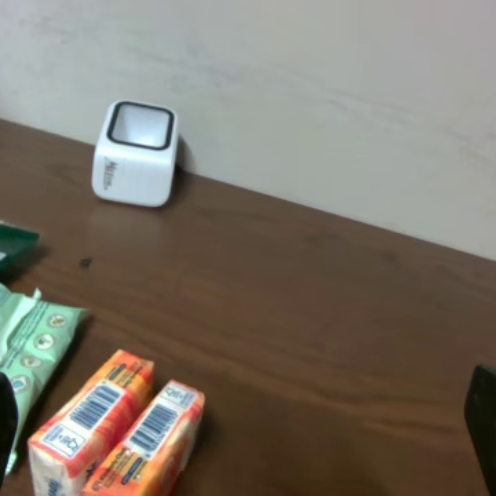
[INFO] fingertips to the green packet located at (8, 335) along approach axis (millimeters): 162
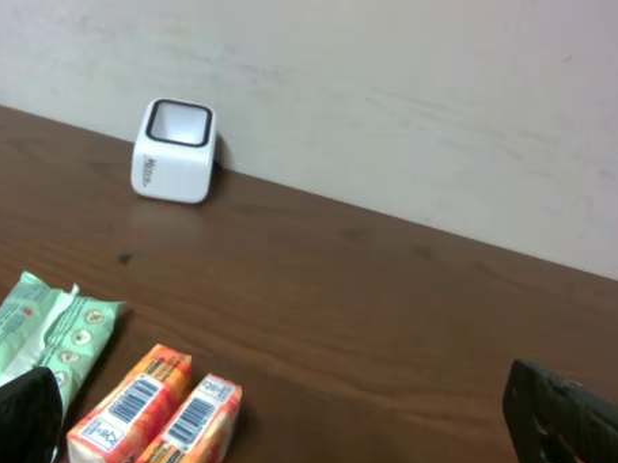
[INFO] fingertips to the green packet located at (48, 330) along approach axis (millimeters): 161
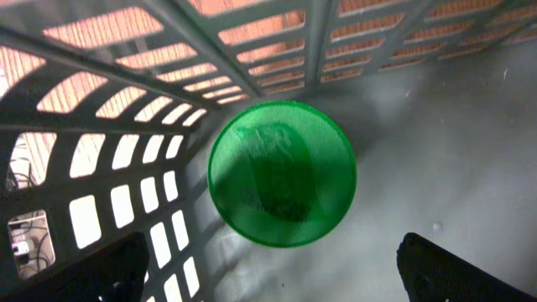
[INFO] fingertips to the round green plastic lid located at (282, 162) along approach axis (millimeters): 36
